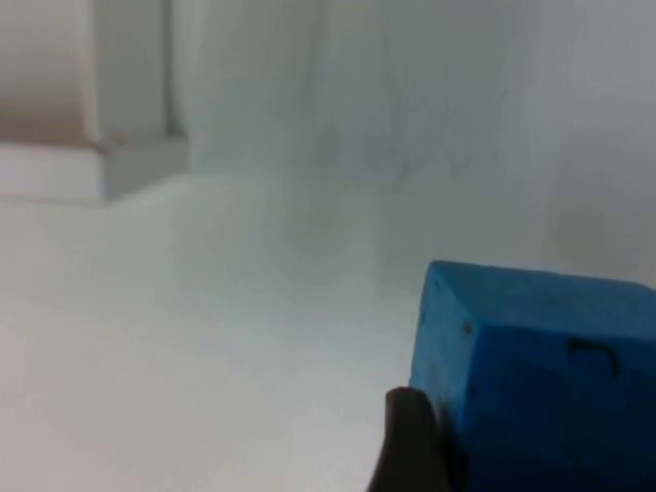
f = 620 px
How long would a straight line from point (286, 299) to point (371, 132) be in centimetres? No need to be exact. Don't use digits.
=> Six centimetres.
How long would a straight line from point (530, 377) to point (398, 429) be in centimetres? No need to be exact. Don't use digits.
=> Two centimetres.
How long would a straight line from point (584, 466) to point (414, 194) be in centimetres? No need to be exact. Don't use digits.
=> Twelve centimetres.
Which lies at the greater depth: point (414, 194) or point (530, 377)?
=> Point (414, 194).
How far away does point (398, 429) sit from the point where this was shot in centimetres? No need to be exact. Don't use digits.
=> Ten centimetres.
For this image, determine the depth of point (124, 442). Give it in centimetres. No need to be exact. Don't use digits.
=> Twenty-two centimetres.
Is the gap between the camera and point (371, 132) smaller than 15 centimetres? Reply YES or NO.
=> NO.
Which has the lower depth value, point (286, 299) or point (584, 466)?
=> Point (584, 466).
